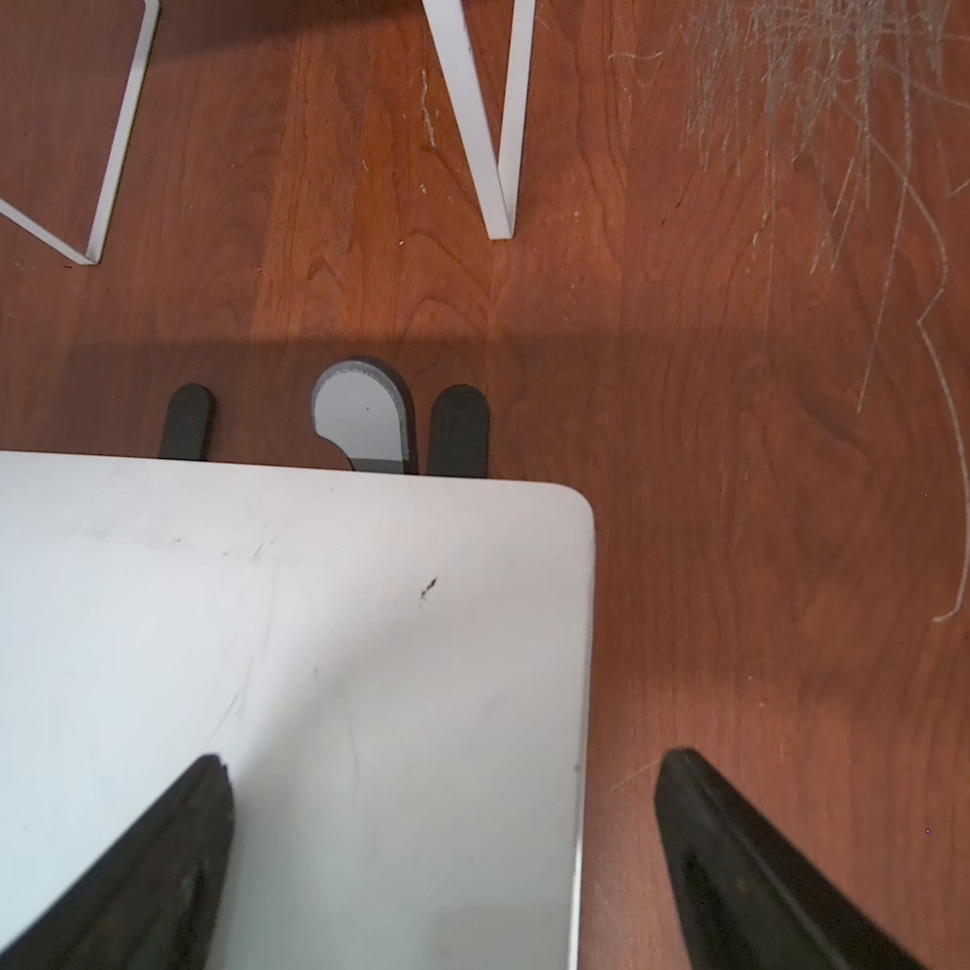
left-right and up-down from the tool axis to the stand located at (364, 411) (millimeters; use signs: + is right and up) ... (-28, 32)
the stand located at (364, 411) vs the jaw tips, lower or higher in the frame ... higher
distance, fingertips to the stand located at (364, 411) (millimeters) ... 98
